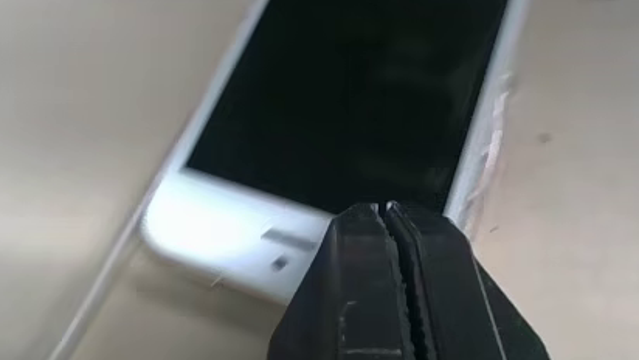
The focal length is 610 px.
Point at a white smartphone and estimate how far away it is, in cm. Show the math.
Position in the image: (425, 28)
Opposite edges: (250, 9), (495, 125)
Apparent size = sqrt((495 - 250)^2 + (125 - 9)^2) = 271 px
Actual size ≈ 5.8 cm
Distance = focal length * actual size / apparent size = 610 * 5.8 / 271 = 13.1 cm
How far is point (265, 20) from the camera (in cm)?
12.9
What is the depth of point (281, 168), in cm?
11.4
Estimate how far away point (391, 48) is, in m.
0.124
